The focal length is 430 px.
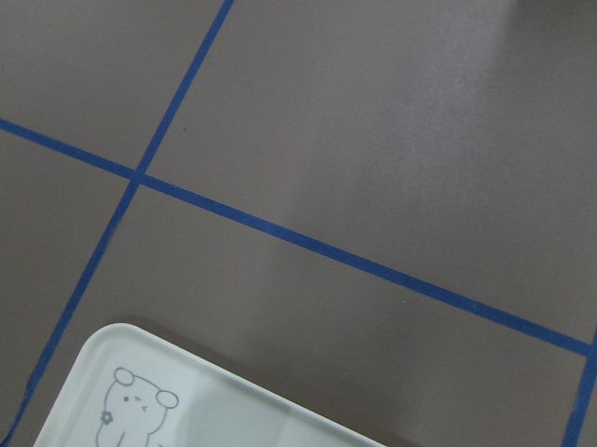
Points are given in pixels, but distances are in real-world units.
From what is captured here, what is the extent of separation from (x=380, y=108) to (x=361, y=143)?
3.7 centimetres

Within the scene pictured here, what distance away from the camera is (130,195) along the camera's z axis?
15.33 inches

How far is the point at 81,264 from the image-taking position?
0.382m

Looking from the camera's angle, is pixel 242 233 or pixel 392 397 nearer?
pixel 392 397

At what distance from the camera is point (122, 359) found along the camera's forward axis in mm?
361

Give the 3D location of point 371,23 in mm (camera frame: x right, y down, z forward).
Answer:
(68, -185, 400)

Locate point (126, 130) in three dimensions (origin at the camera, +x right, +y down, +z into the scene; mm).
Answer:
(-161, -85, 401)

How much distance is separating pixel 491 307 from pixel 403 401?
103mm

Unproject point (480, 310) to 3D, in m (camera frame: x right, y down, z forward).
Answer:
(0.147, 0.072, 0.348)

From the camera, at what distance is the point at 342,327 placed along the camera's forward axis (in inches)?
13.97

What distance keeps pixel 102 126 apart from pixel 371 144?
9.89 inches

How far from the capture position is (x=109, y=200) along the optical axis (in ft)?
1.279

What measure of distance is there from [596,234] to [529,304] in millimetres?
81

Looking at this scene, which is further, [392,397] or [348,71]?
[348,71]

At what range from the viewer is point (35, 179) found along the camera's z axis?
1.312 feet

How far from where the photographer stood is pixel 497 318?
0.346m

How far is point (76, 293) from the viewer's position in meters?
0.377

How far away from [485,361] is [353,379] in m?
0.106

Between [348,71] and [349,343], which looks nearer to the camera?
[349,343]

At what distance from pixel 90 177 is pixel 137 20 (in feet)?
0.532

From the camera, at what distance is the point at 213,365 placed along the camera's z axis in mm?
353
